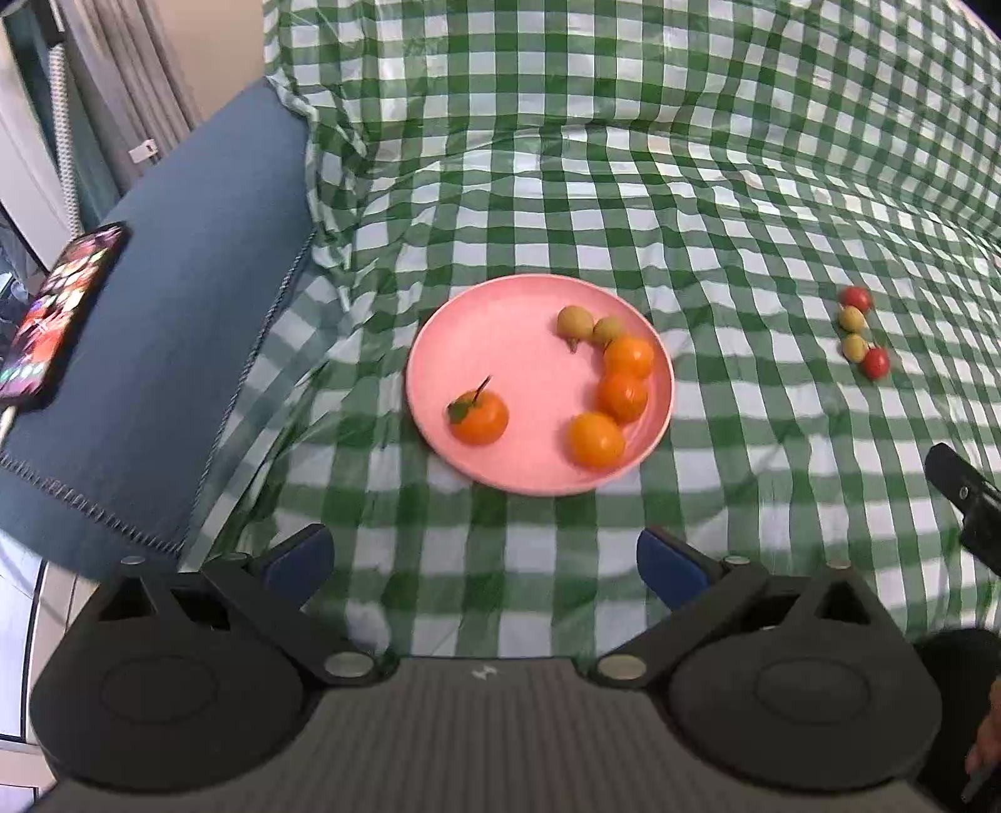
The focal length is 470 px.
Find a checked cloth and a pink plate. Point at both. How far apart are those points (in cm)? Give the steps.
Checked cloth: at (719, 187), depth ≈ 48.1 cm
Pink plate: at (500, 338), depth ≈ 38.0 cm
Offset across the image ≈ 35.8 cm
Depth offset = 48.1 - 38.0 = 10.1 cm
Total distance = √(offset across the image² + depth offset²) = √(35.8² + 10.1²) = 37.2 cm
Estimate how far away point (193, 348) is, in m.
0.279
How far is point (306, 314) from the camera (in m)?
0.400
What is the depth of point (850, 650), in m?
0.051
